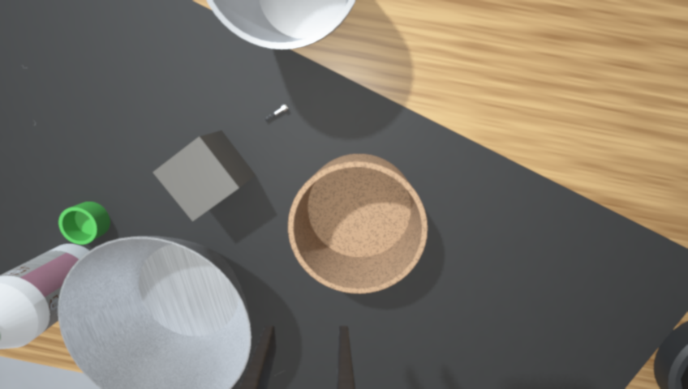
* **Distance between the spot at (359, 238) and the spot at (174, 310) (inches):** 7
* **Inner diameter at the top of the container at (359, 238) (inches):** 3
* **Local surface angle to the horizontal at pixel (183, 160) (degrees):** 0
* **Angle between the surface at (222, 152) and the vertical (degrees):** 0
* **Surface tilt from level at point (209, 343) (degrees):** 62
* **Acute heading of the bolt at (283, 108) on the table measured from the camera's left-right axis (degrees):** 31
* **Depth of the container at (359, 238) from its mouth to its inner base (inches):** 2
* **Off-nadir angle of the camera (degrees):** 15
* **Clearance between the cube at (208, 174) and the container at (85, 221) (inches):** 3
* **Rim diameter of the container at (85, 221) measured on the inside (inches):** 1
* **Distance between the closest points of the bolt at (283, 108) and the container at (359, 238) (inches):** 2
